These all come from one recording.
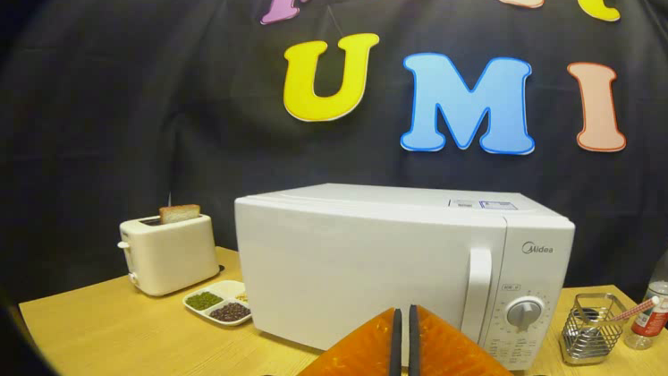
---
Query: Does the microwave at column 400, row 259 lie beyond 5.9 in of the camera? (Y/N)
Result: Y
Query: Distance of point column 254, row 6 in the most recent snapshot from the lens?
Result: roughly 37.2 in
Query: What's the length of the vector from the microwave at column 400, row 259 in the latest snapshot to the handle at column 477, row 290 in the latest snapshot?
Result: roughly 3.3 in
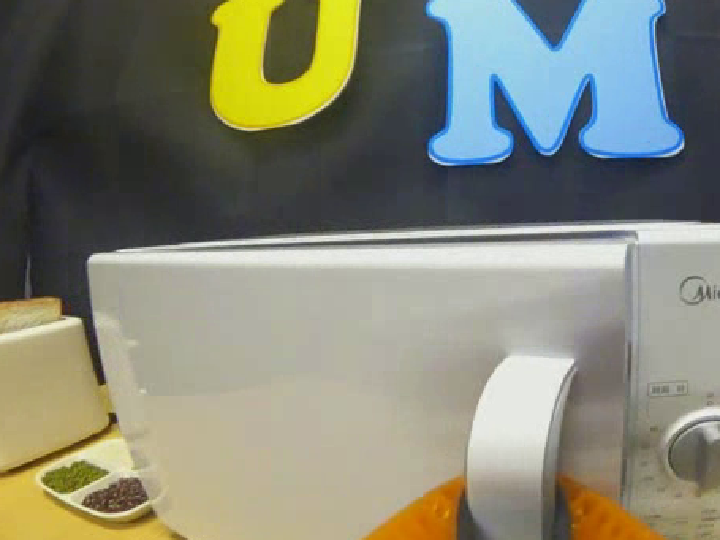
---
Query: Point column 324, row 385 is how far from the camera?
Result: roughly 6.6 in
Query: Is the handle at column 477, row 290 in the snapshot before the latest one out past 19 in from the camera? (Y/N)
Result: N
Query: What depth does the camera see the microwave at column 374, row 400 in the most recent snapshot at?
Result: roughly 6.1 in
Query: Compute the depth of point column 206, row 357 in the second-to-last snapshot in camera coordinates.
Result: roughly 12.4 in
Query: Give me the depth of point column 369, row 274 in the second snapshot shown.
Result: roughly 6.0 in
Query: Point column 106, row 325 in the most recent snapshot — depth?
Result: roughly 11.2 in
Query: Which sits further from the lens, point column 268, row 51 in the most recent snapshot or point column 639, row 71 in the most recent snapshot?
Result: point column 268, row 51 in the most recent snapshot
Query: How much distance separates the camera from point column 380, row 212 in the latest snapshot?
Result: roughly 27.3 in
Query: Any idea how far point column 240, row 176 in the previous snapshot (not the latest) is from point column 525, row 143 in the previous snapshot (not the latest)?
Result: roughly 31.8 in
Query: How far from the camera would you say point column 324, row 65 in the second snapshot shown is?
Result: roughly 28.6 in
